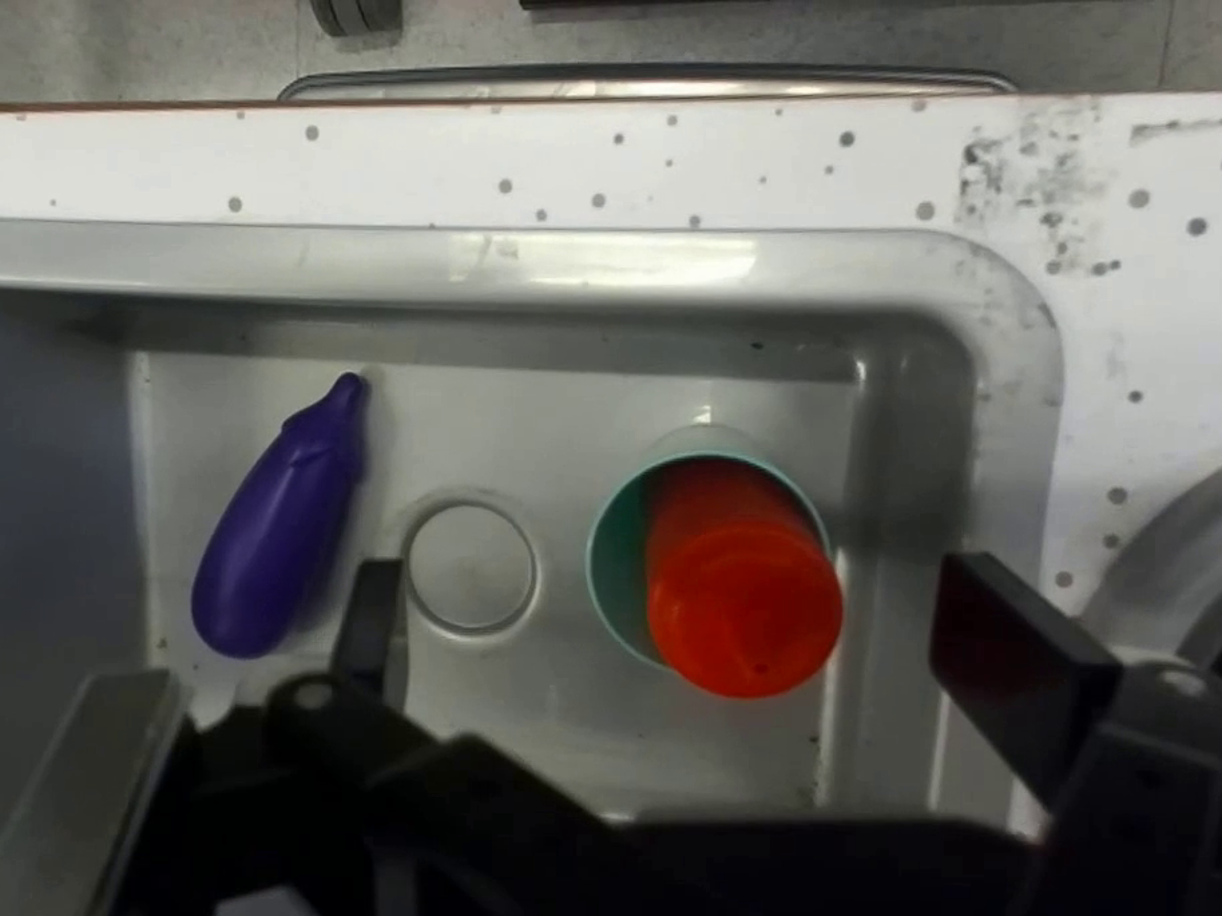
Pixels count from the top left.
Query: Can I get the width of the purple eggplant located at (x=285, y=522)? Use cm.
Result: About 3.3 centimetres across.
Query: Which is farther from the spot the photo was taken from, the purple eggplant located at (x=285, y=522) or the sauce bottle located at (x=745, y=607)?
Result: The purple eggplant is further away.
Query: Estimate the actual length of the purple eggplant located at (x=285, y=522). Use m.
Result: It comes to about 0.088 metres.
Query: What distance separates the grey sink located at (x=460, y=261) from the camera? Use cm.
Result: Close to 19.5 centimetres.
